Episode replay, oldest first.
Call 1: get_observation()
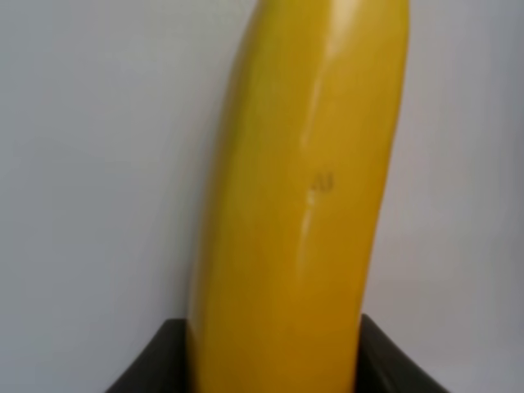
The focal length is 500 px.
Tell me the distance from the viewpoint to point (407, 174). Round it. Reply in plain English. Along the camera's viewing axis, point (407, 174) is 0.12 m out.
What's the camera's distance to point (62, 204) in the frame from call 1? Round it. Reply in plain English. The scene depth at point (62, 204) in the frame from call 1 is 0.12 m.
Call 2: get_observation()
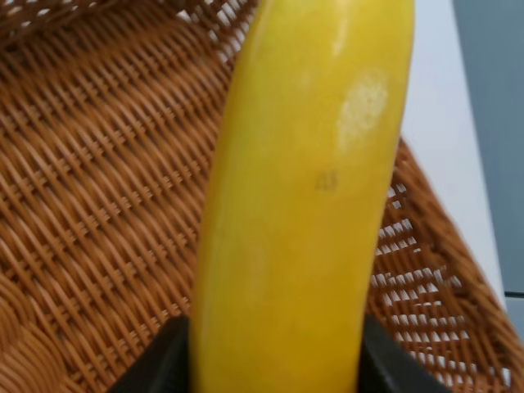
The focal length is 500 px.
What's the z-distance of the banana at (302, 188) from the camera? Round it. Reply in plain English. The picture puts the banana at (302, 188) at a depth of 0.08 m.
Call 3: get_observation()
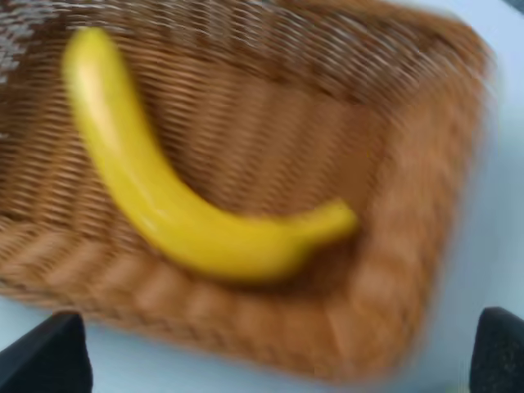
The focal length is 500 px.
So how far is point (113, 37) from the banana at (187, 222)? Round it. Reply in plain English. The estimated distance from the banana at (187, 222) to point (113, 37) is 0.14 m.
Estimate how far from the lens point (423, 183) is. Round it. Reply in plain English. Point (423, 183) has a depth from the camera of 0.26 m.
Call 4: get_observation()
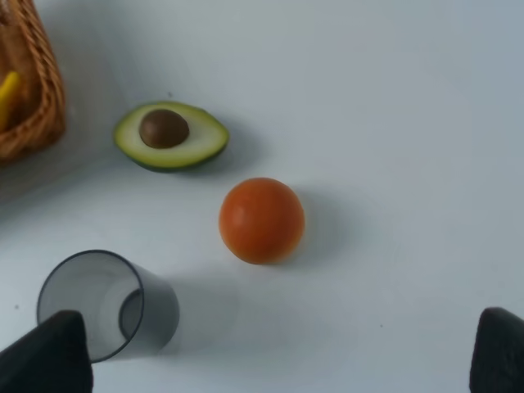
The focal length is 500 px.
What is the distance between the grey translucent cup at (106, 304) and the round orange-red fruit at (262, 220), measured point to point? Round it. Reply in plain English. The 3D distance between the grey translucent cup at (106, 304) and the round orange-red fruit at (262, 220) comes to 0.14 m.
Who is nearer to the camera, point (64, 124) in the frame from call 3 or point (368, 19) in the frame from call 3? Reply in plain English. Of point (64, 124) in the frame from call 3 and point (368, 19) in the frame from call 3, the camera is closer to point (368, 19) in the frame from call 3.
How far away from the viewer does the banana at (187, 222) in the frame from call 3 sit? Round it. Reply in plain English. The estimated depth of the banana at (187, 222) in the frame from call 3 from the camera is 0.27 m.
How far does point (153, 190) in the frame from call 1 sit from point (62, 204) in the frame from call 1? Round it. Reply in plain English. The estimated distance from point (153, 190) in the frame from call 1 to point (62, 204) in the frame from call 1 is 0.02 m.
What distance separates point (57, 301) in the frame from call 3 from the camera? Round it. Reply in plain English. From the lens, point (57, 301) in the frame from call 3 is about 0.25 m away.
